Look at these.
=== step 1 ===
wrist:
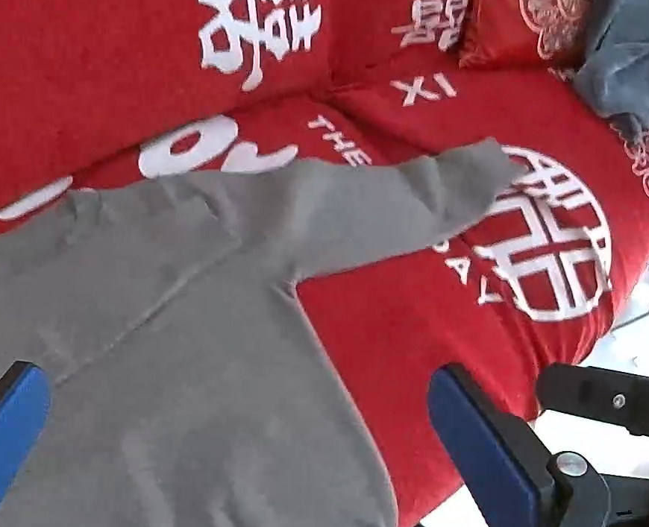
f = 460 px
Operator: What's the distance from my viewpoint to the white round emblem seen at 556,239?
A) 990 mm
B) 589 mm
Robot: B
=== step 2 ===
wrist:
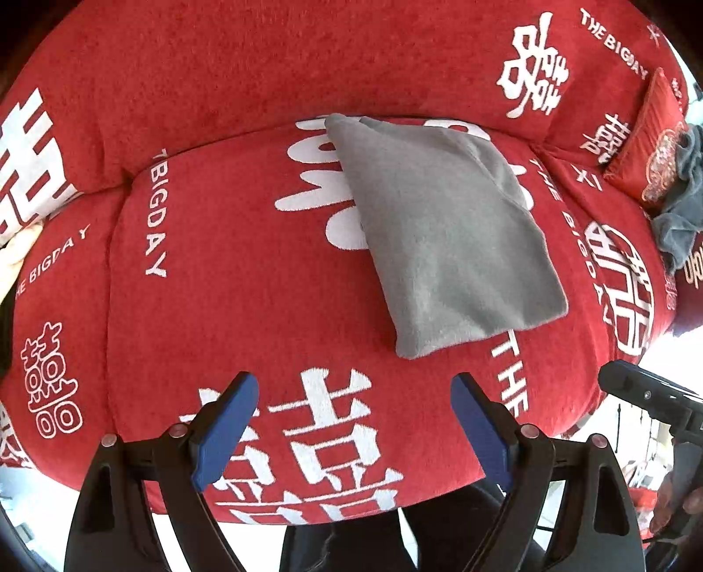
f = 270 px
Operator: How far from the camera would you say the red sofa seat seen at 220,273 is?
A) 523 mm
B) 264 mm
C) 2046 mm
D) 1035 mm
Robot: B
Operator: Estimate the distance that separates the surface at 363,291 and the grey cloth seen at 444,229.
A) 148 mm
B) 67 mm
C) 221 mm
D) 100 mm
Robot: D
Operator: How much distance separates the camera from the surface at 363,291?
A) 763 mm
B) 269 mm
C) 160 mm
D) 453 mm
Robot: B
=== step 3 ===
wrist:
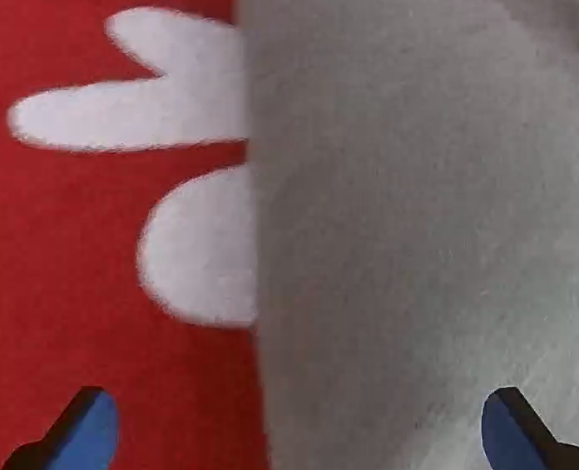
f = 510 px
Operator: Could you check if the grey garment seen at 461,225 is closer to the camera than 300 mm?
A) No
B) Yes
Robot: B
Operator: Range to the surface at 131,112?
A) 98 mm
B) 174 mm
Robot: B
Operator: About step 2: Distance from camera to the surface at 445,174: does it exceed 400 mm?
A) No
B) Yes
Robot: A
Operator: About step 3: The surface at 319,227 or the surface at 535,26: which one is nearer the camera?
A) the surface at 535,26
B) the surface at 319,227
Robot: B
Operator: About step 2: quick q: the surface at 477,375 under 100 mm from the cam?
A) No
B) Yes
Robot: A
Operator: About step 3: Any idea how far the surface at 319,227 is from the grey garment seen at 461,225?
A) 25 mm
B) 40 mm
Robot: B
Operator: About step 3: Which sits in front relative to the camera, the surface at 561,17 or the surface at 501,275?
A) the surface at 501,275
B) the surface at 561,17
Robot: A
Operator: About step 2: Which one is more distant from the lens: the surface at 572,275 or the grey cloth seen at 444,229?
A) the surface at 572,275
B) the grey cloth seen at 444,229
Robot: A
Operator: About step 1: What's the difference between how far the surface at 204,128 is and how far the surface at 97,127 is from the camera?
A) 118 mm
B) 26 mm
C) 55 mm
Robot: A
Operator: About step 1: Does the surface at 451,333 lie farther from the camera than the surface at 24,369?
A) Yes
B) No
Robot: A
